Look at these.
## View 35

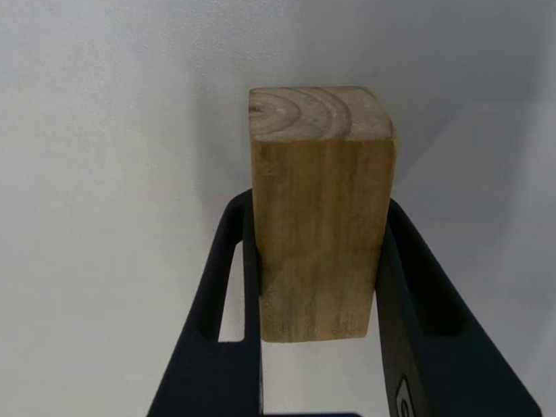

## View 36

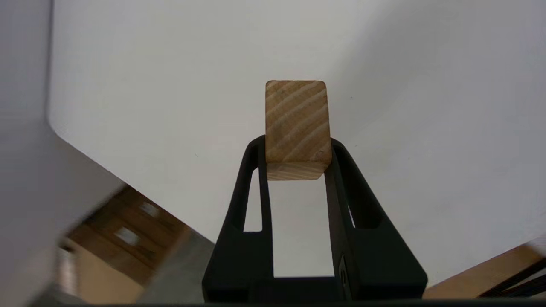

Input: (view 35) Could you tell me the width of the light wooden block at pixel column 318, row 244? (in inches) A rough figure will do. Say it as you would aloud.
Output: One inch
